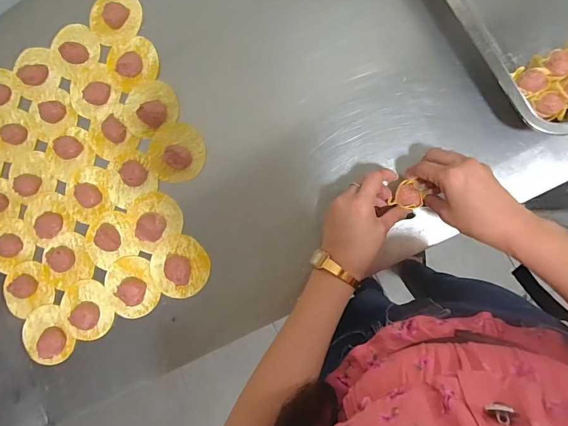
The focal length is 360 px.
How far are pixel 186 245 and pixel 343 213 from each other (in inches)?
9.10

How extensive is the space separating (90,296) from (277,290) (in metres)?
0.273

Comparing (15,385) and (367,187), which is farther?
(15,385)

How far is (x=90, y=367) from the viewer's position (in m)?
0.532

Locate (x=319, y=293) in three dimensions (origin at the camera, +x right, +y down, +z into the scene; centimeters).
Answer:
(3.6, 8.1, 37.9)

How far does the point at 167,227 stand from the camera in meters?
0.502

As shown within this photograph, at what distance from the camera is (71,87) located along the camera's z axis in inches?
20.04

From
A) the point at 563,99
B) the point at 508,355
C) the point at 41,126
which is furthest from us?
the point at 41,126

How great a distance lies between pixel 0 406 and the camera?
56.4cm

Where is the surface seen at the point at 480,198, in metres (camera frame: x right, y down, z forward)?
(0.185, -0.015, 0.348)

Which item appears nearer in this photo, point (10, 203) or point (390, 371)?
point (390, 371)

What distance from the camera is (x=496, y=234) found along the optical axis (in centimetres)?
34.1

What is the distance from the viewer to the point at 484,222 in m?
0.346

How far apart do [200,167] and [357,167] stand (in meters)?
0.213

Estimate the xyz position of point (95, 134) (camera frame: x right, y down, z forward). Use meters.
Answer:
(-0.279, -0.117, 0.510)

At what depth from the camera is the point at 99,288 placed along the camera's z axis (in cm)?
51.7

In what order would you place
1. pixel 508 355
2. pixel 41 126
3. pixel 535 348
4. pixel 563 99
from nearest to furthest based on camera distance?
pixel 508 355, pixel 535 348, pixel 563 99, pixel 41 126

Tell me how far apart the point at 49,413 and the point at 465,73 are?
29.65 inches

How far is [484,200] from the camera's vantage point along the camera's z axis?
34.7 cm

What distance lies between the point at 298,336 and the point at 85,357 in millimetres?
355

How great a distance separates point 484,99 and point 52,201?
0.608m

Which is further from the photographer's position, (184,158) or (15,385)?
(15,385)

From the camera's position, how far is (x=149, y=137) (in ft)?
1.653
